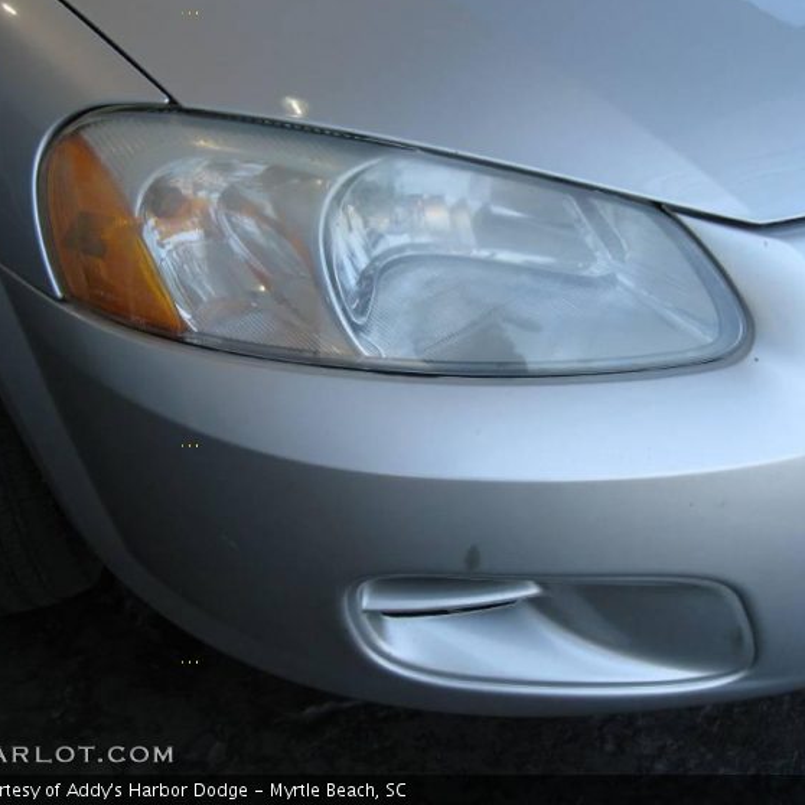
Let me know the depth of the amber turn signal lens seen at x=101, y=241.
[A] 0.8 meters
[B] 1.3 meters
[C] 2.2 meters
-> [B]
